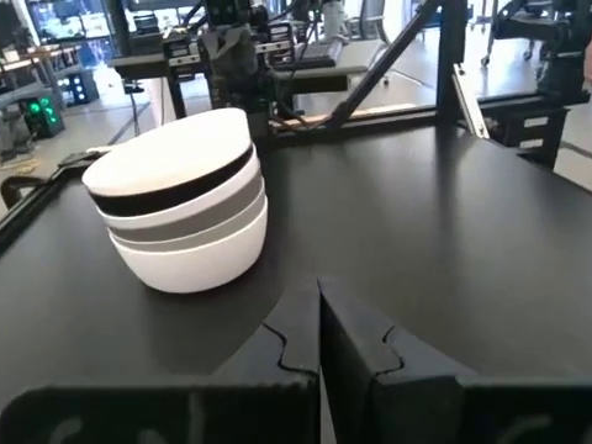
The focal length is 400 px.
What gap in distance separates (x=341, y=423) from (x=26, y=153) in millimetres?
5229

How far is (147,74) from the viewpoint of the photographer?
4.031ft

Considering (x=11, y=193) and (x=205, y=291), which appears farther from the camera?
(x=11, y=193)

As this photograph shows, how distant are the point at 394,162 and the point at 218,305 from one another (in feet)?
1.25

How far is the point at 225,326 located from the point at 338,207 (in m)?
0.23

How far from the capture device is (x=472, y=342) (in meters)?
0.30

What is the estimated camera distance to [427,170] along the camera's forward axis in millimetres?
585

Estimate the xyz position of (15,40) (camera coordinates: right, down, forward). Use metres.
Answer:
(-3.194, -2.071, 4.388)

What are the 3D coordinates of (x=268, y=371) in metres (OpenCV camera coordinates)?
(-0.004, 0.022, 0.058)

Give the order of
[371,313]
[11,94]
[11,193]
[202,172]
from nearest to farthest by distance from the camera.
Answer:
[371,313] < [202,172] < [11,193] < [11,94]

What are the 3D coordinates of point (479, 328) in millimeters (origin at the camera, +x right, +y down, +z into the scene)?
(143, 83, 315)

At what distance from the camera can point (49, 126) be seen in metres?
4.73

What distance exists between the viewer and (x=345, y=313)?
0.08 meters

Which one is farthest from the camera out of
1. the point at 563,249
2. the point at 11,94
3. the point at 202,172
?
the point at 11,94

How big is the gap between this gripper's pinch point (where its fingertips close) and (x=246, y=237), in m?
0.27

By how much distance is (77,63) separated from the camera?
5.32 meters

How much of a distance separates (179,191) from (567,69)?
0.80m

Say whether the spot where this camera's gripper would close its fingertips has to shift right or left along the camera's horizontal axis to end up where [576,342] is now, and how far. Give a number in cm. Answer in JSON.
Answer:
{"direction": "right", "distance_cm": 19.9}

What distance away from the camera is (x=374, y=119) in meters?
0.79

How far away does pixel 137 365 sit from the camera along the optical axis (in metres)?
0.31

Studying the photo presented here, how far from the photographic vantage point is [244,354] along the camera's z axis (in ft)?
0.21

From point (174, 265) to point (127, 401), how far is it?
0.33 meters

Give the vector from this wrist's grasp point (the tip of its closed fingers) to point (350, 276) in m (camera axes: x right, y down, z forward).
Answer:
(0.047, 0.033, 0.277)

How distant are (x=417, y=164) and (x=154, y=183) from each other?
1.380 feet

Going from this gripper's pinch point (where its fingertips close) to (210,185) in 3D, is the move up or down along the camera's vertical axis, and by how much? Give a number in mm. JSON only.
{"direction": "up", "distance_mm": 50}

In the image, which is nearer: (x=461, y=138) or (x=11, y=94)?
(x=461, y=138)

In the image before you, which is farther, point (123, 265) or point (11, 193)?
point (11, 193)
